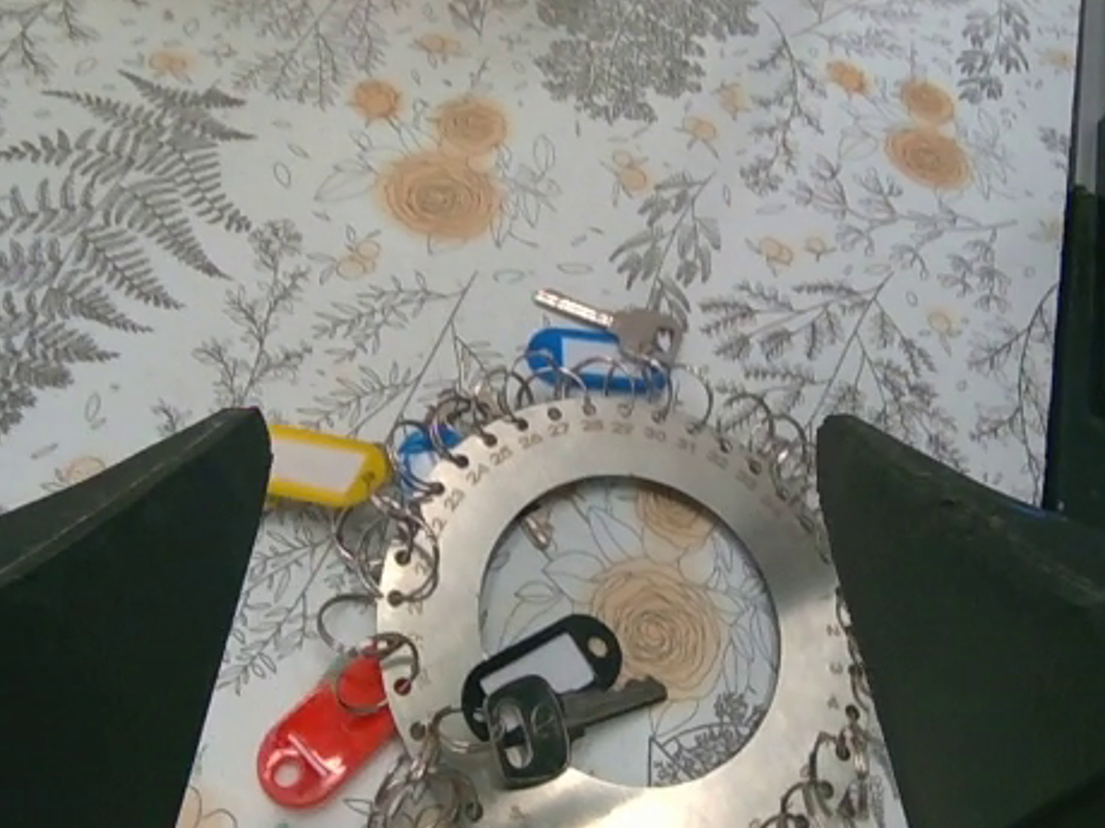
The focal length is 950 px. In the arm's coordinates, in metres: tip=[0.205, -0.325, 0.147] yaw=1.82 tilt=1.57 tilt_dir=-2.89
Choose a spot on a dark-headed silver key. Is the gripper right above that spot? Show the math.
Dark-headed silver key: pixel (536, 723)
Spot straight below the gripper: (456, 685)
Offset right in the picture ~ 0.020 m
Offset up in the picture ~ -0.009 m
Picture right, in the arm's axes = (cos(yaw), sin(yaw)) = (cos(1.82), sin(1.82)) = (-0.247, 0.969)
Picture up, in the arm's axes = (-sin(yaw), cos(yaw)) = (-0.969, -0.247)
Move = offset right * picture right + offset up * picture up = 0.020 * (-0.247, 0.969) + (-0.009) * (-0.969, -0.247) = (0.004, 0.022) m
Goal = tip + move = (0.205, -0.325) + (0.004, 0.022) = (0.209, -0.303) m
Length of the move = sqrt(0.004**2 + 0.022**2) = 0.022 m
Lined up (within 0.02 m)? 0.022 >= 0.02, so no
